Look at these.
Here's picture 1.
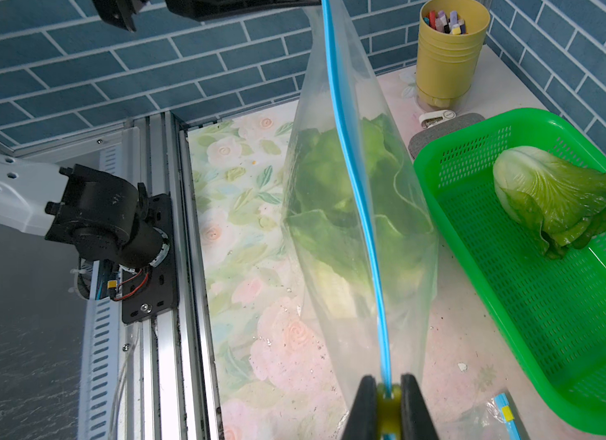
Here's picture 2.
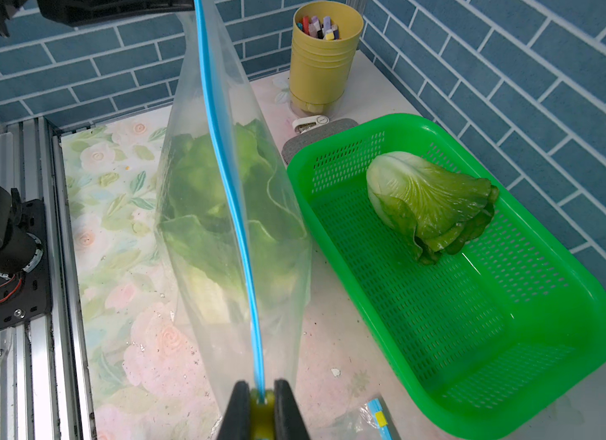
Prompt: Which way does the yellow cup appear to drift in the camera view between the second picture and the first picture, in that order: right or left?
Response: right

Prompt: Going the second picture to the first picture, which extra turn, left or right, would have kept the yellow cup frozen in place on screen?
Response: right

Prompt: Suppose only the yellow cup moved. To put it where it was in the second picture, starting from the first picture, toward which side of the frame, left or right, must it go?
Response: left

